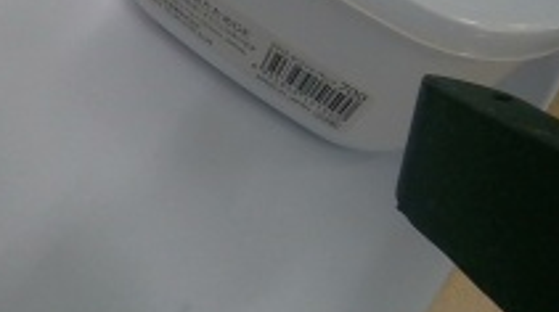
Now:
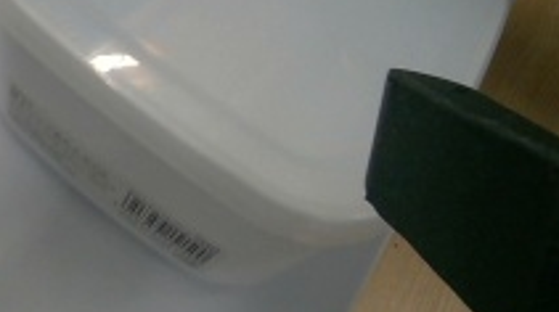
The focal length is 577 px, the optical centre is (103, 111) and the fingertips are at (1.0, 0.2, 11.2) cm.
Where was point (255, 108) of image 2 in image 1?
out of view
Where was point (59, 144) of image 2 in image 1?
[198, 8]
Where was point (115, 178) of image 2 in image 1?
[257, 32]
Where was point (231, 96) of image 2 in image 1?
out of view
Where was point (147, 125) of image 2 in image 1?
out of view
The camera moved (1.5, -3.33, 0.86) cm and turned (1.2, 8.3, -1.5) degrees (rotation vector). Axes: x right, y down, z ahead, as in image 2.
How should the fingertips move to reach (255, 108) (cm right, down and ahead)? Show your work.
Same point in image 1: out of view, so can't triangulate
Depth by eye ≈ 12.0 cm
Right of the camera = (x - centre x) * depth / focal length = (255 - 103) * 12.0 / 577 = 3.2 cm
Down from the camera = (y - centre y) * depth / focal length = (108 - 111) * 12.0 / 577 = -0.1 cm
Offset = (right, down, depth) - fingertips = (3.2, -0.1, 12.0) - (1.0, 0.2, 11.2) = (2.2, -0.3, 0.8) cm
Would the fingertips close on that exact spot? maybe
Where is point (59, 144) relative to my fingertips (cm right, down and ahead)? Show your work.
Same point in image 1: (198, 8)
Lens distortion: small
With the camera's turn undone = (198, 8) rotated by (-1.2, -8.3, 1.5) degrees = (116, 23)
Parallax in y = 23 - 144 = -121 px
Pixels from centre = 23 - 111 = -88 px
Depth = (focal length * move down - pixels from centre * move ahead) / parallax = (577 * (-3.33) - (-88) * 0.86) / (-121) = (-1921.41 - (-75.68)) / (-121) = -1845.73 / (-121) = 15.3 cm
Right of the camera = (x - centre x) * depth / focal length = (59 - 103) * 15.3 / 577 = -1.2 cm
Down from the camera = (y - centre y) * depth / focal length = (144 - 111) * 15.3 / 577 = 0.9 cm
Offset = (right, down, depth) - fingertips = (-1.2, 0.9, 15.3) - (1.0, 0.2, 11.2) = (-2.2, 0.7, 4.1) cm
Would the fingertips close on that exact spot? no
